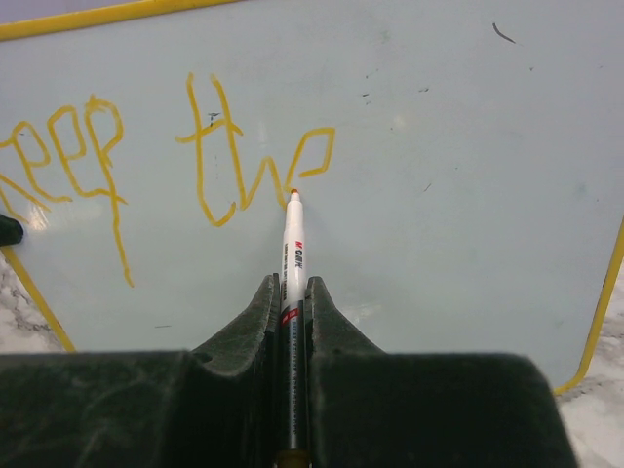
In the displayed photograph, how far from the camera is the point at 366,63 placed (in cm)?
17.1

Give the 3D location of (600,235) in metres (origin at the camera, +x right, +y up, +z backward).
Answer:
(0.158, 0.001, -0.210)

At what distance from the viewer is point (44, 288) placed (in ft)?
0.742

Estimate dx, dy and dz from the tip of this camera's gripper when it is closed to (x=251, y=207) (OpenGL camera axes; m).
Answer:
(-0.028, 0.035, -0.055)

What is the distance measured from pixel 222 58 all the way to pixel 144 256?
0.116 metres

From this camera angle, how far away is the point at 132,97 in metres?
0.175

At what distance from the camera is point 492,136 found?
0.185 m

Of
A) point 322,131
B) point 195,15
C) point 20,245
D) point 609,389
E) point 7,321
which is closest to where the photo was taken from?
point 195,15

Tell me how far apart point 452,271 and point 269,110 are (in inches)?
5.35

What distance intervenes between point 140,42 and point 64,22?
31 millimetres

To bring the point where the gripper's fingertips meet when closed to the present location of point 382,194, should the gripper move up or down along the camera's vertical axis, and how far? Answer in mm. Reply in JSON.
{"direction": "up", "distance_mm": 42}

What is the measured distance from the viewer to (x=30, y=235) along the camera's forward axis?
0.209 m

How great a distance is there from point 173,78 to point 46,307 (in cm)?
16.6

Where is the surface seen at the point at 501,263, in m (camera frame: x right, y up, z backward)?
(0.108, -0.015, -0.219)

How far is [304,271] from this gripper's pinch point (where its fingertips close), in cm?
0.6

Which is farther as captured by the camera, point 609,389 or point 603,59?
point 609,389

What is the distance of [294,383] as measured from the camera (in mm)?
96

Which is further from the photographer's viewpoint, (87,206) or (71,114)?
(87,206)

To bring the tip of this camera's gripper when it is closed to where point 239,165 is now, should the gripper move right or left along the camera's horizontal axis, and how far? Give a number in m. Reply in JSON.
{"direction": "left", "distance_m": 0.032}

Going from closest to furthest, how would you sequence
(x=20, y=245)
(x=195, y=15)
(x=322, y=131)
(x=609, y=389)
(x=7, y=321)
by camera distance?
(x=195, y=15)
(x=322, y=131)
(x=20, y=245)
(x=609, y=389)
(x=7, y=321)

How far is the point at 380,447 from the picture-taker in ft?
0.096

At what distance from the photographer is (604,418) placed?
28.3 centimetres

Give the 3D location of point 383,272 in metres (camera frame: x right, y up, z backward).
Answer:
(0.040, -0.021, -0.223)

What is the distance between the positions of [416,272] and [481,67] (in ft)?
0.365

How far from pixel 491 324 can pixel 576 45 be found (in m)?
0.159

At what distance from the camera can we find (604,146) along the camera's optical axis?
18.6cm

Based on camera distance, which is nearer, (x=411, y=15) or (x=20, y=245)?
(x=411, y=15)
